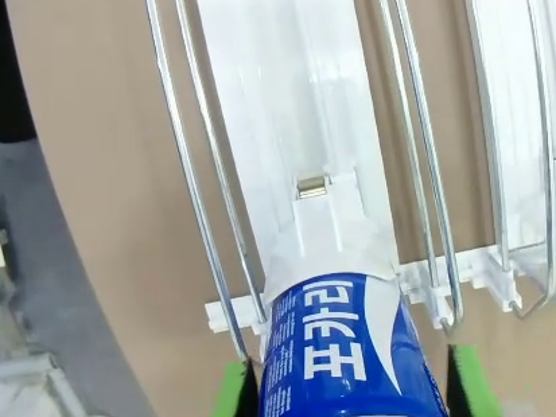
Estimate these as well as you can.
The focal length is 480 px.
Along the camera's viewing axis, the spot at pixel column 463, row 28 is 0.20m out.
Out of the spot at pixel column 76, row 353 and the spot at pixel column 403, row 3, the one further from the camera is the spot at pixel column 76, row 353.
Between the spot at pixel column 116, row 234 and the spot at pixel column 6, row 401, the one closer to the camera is the spot at pixel column 116, row 234.
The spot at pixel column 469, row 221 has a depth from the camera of 0.22m.
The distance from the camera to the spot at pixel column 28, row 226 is 1.24m.
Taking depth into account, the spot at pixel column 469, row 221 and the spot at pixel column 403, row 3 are 0.11m apart.
